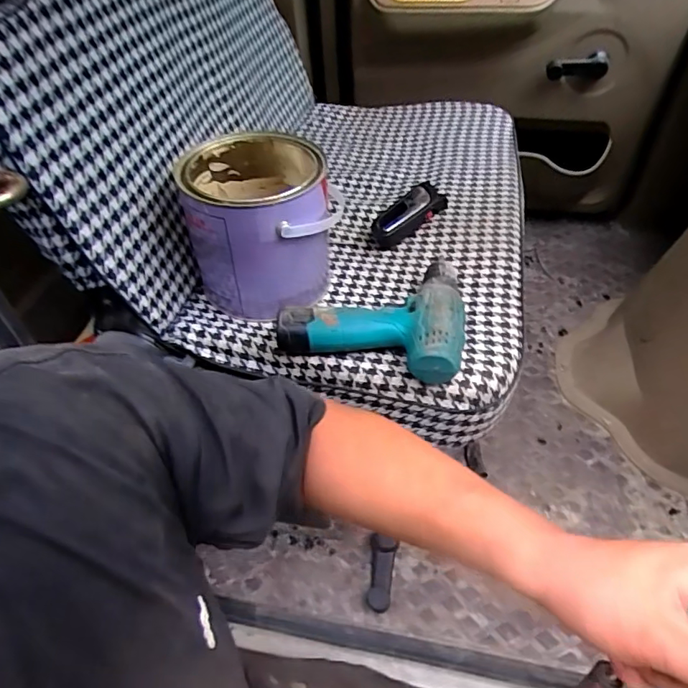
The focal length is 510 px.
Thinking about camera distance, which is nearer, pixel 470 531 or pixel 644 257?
pixel 470 531

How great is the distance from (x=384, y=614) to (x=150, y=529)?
1.627ft

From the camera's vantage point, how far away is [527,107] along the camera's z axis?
1087mm

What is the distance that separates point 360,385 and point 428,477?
0.163 meters

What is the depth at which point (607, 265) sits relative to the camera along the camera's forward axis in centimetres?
114.6

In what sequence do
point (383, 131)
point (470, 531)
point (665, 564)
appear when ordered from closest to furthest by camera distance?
point (665, 564) < point (470, 531) < point (383, 131)

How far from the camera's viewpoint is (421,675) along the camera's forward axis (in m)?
0.625

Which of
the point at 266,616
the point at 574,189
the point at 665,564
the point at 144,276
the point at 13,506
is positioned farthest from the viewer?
the point at 574,189

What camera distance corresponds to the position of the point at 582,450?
82.7 centimetres

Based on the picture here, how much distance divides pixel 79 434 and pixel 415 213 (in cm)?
54.8

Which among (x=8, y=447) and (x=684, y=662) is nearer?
(x=8, y=447)

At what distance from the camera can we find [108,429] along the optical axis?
0.867 feet

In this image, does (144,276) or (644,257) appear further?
(644,257)

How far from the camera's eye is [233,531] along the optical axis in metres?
0.368

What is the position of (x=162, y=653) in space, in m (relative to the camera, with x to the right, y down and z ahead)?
(-0.091, 0.156, 0.259)

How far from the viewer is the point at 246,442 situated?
1.147 ft

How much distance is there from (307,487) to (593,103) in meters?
1.014

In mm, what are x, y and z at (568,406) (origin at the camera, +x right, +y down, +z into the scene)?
(388, 109, 889)

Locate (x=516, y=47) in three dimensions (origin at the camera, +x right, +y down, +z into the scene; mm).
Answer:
(328, -566, 980)

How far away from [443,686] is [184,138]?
2.374ft

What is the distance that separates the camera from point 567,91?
1.035 metres

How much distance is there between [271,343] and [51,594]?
14.61 inches

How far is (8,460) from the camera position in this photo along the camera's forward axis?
0.225 meters
